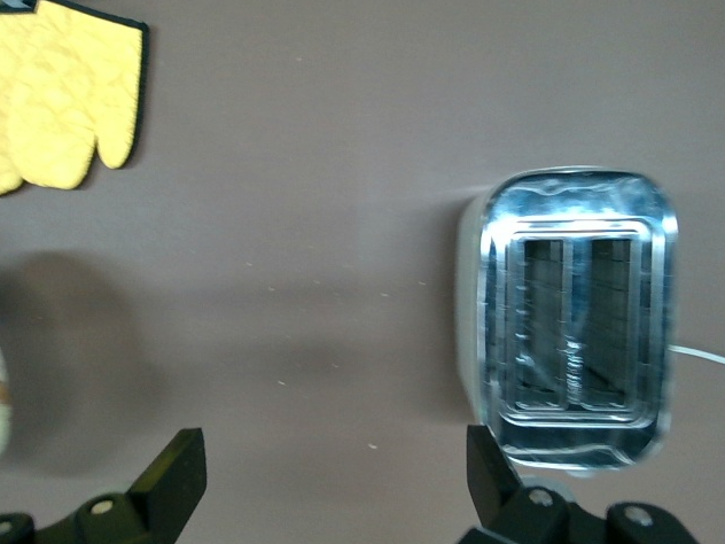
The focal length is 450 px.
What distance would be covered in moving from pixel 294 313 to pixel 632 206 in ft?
1.255

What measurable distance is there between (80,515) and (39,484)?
687 millimetres

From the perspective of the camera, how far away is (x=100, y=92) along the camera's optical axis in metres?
0.556

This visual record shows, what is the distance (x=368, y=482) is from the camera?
56.7cm

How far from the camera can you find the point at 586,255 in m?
0.353

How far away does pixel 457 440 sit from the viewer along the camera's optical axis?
1.805 ft

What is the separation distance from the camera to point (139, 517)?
0.107m

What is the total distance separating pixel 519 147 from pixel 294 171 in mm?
270

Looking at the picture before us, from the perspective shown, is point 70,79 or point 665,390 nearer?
point 665,390

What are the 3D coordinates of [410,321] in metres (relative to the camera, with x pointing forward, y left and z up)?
(0.545, -0.058, -0.061)

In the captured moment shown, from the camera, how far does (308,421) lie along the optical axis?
0.569m

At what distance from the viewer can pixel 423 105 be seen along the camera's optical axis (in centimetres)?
52.5

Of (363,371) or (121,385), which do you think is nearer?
(363,371)

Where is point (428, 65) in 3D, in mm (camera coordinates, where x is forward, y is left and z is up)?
(521, -78, 243)

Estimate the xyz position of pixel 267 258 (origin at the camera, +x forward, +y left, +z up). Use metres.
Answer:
(0.558, 0.119, 0.016)

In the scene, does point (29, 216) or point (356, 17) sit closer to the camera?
point (356, 17)

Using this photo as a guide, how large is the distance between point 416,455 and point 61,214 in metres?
0.559

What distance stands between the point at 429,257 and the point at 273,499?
1.239ft

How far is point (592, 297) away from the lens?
15.77 inches

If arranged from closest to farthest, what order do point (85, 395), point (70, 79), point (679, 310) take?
point (679, 310) < point (70, 79) < point (85, 395)

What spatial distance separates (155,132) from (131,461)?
0.440m

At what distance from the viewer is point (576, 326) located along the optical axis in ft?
1.183

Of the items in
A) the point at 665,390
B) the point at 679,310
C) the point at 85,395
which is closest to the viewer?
the point at 665,390
